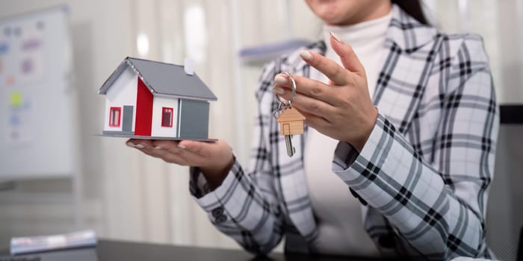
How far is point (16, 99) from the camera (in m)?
2.326
